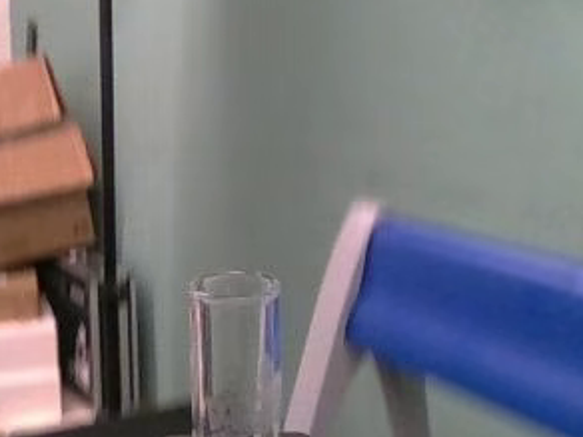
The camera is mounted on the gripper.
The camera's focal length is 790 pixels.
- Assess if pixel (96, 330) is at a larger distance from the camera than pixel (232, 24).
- yes
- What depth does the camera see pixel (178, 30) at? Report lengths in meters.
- It's roughly 1.49 m from the lens.
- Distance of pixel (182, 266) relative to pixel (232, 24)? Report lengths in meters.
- 0.51 m
